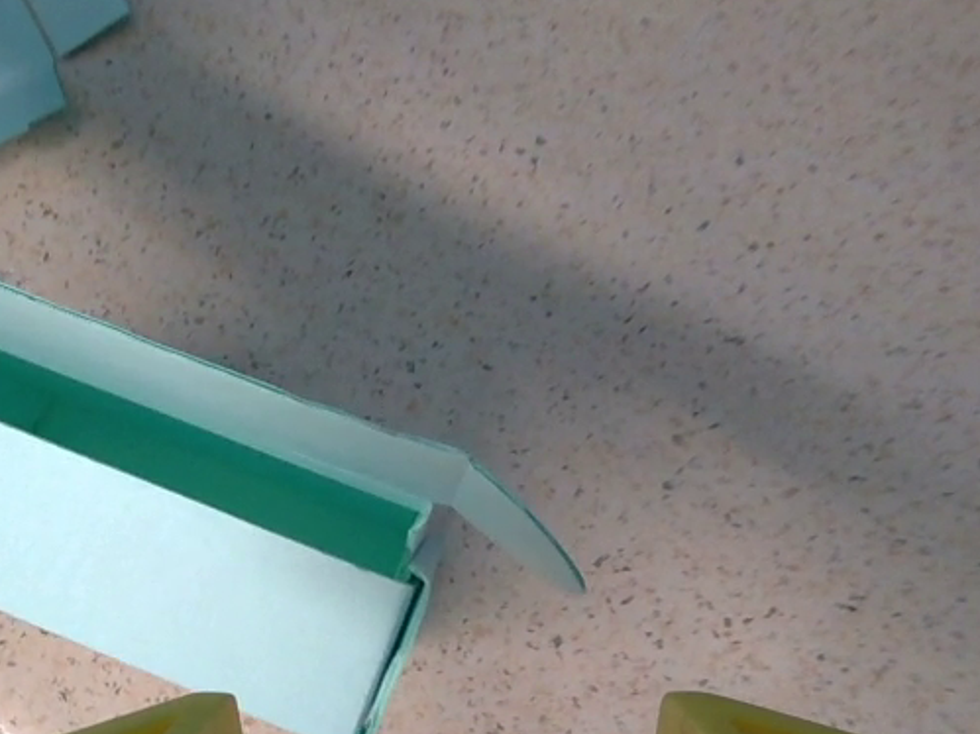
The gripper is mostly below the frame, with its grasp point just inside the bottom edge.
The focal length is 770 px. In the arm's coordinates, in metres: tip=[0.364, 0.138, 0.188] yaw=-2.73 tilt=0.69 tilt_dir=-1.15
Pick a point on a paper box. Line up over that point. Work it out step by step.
Paper box: pixel (209, 526)
Where the gripper would land: (453, 665)
Error right in the image ≈ -0.050 m
Error up in the image ≈ 0.034 m
Image right, in the arm's axes = (cos(yaw), sin(yaw)) = (cos(-2.73), sin(-2.73)) = (-0.916, -0.400)
Image up, in the arm's axes = (-sin(yaw), cos(yaw)) = (0.400, -0.916)
Move = error right · image right + error up · image up = -0.050 · (-0.916, -0.400) + 0.034 · (0.400, -0.916) = (0.059, -0.011) m
Goal = tip + move = (0.364, 0.138) + (0.059, -0.011) = (0.423, 0.127) m
Length of the move = √(0.059² + (-0.011)²) = 0.060 m
Lined up before the move (within 0.02 m)? 0.060 ≥ 0.02, so no
